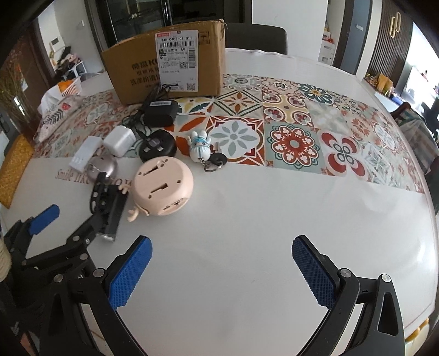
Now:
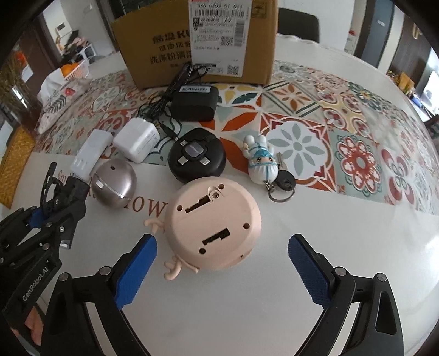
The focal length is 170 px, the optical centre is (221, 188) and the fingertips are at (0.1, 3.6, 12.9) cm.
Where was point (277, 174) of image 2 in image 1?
[210, 154]
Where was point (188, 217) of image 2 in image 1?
[144, 177]
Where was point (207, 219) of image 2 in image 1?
[155, 178]
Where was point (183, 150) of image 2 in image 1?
[147, 143]
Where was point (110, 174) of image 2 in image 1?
[99, 163]
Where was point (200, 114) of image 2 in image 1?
[164, 121]
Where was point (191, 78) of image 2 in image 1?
[159, 95]
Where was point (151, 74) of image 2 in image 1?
[132, 93]
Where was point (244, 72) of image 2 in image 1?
[199, 87]
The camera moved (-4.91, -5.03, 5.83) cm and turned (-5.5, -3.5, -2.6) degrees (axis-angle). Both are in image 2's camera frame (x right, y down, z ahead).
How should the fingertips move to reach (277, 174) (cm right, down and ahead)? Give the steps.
Same point in image 1: (210, 154)
Lens distortion: small
Without the rotation = (210, 154) rotated by (5.5, 3.5, 2.6) degrees = (222, 136)
Parallax in x = 222 - 277 = -55 px
Pixels from centre = 222 - 221 = 1 px
Depth = (focal length × move right - pixels from centre × move ahead) / parallax = (170 × (-4.91) - 1 × 5.83) / (-55) = (-834.7 - 5.83) / (-55) = -840.53 / (-55) = 15.3 cm
Right of the camera ≈ 5.3 cm
Down from the camera ≈ -1.3 cm
Offset = (right, down, depth) - fingertips = (5.3, -1.3, 15.3) - (0.1, 3.6, 12.9) = (5.2, -4.9, 2.4) cm
If I closed now, would that point be between the fingertips? no
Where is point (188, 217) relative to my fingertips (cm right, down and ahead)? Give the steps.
Same point in image 1: (144, 177)
Lens distortion: small
Without the rotation = (144, 177) rotated by (5.5, 3.5, 2.6) degrees = (156, 158)
Parallax in y = 158 - 217 = -59 px
Pixels from centre = 158 - 188 = -30 px
Depth = (focal length × move down - pixels from centre × move ahead) / parallax = (170 × (-5.03) - (-30) × 5.83) / (-59) = (-855.1 - (-174.9)) / (-59) = -680.2 / (-59) = 11.5 cm
Right of the camera = (x - centre x) × depth / focal length = (188 - 221) × 11.5 / 170 = -2.2 cm
Down from the camera = (y - centre y) × depth / focal length = (217 - 188) × 11.5 / 170 = 2.0 cm
Offset = (right, down, depth) - fingertips = (-2.2, 2.0, 11.5) - (0.1, 3.6, 12.9) = (-2.3, -1.6, -1.4) cm
If I closed now, would that point be between the fingertips? no
